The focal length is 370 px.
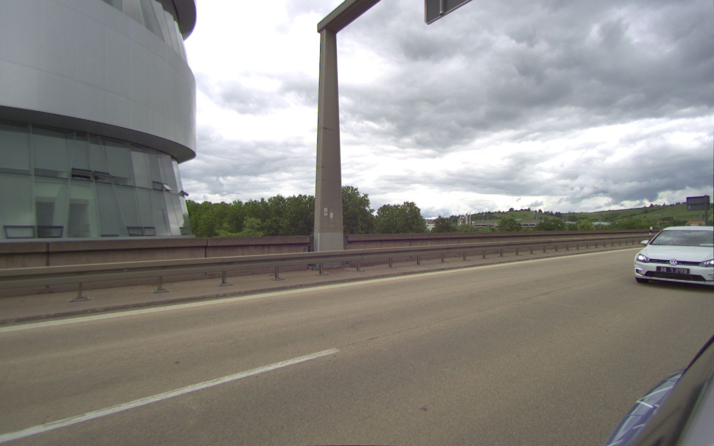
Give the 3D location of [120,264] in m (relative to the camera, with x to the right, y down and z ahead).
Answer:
(-4.31, 0.81, 6.87)

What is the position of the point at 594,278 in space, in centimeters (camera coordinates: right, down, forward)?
(643, 154, 980)

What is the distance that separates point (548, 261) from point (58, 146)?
27.9 metres

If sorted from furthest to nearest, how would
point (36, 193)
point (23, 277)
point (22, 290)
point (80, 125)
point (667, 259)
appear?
point (80, 125) > point (36, 193) > point (667, 259) > point (22, 290) > point (23, 277)

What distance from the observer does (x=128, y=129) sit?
1020 inches

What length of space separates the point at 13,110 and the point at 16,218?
5734 mm

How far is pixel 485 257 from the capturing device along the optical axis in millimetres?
14856

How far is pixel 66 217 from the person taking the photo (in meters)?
22.5

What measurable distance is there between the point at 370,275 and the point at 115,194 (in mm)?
23237

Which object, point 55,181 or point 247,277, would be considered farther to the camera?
point 55,181

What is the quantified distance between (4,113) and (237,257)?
21623 mm

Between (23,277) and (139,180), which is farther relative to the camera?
(139,180)

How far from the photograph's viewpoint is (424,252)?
12143 millimetres

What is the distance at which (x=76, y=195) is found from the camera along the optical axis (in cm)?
2337

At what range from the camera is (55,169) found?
2260 cm

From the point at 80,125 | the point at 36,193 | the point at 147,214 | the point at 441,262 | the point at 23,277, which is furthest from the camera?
the point at 147,214

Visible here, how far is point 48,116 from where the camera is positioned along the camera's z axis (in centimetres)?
2171

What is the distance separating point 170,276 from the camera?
8.58 meters

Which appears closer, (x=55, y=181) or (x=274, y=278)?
(x=274, y=278)

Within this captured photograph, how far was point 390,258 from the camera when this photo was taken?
38.6 ft

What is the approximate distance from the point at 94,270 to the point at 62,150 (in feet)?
71.6

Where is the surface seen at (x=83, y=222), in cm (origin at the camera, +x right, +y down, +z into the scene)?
(-1693, 20, 2326)

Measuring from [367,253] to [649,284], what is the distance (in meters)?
7.01
